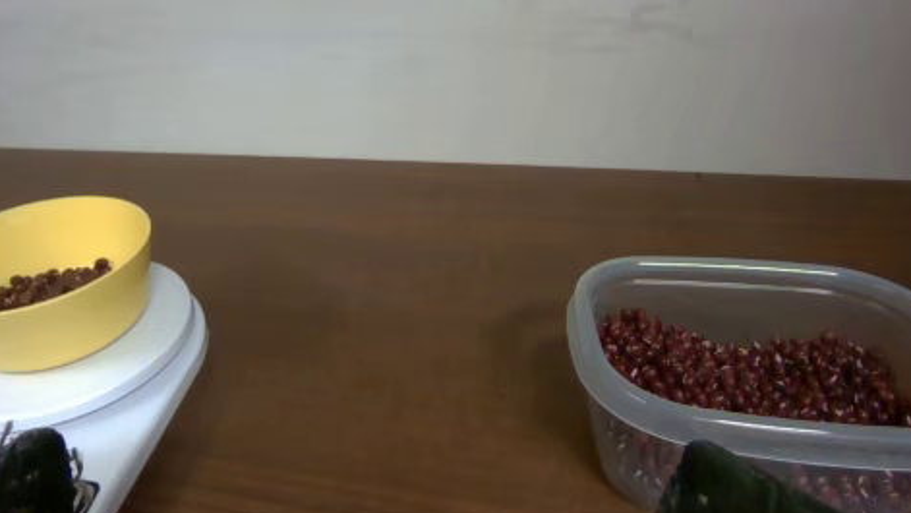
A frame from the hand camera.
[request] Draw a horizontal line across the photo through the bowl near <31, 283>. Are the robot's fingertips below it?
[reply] yes
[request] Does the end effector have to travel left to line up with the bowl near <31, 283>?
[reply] yes
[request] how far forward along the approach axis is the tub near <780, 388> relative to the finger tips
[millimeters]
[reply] 169
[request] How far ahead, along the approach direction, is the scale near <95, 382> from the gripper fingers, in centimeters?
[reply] 17.7
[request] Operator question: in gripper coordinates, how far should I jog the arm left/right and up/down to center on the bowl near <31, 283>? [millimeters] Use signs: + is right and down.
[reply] (-204, 106)
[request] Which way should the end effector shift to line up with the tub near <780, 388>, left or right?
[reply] right
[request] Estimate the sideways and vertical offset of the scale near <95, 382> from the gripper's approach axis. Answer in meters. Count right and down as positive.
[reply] (-0.140, 0.122)
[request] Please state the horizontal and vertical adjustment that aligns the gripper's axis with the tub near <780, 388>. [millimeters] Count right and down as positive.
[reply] (190, 117)
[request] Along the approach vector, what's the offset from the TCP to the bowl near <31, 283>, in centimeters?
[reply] 24.8
